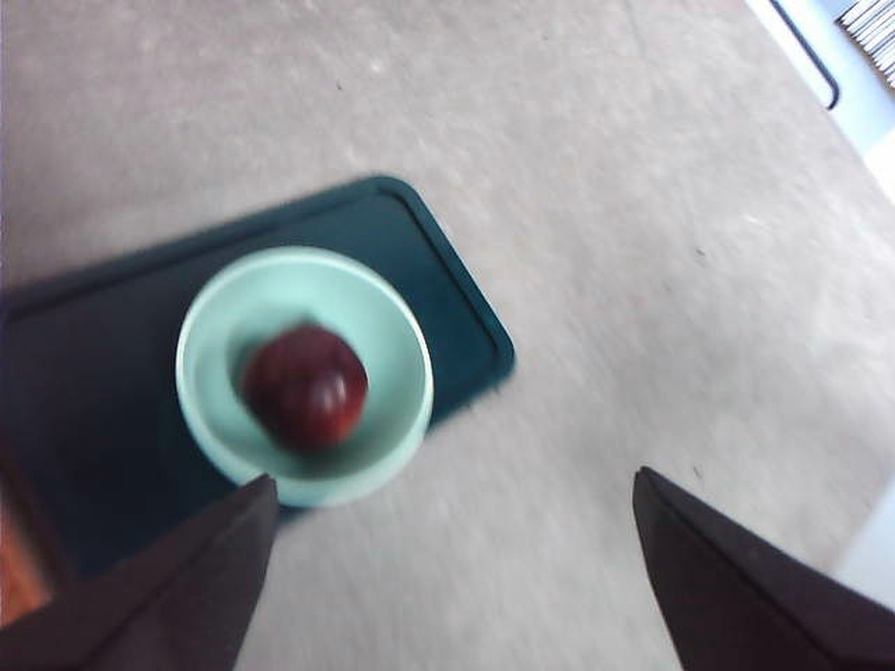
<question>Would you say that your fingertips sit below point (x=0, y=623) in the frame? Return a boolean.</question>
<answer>False.</answer>
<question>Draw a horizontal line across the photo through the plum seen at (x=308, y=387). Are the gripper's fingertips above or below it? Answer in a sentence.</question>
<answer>In the photo, the gripper's fingertips are below the plum seen at (x=308, y=387).</answer>
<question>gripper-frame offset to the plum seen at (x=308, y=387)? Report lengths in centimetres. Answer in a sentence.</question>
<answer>Shift 7.2 cm to the left, 5.7 cm down and 16.8 cm forward.</answer>
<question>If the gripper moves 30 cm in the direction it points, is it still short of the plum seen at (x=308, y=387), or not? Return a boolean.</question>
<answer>False</answer>
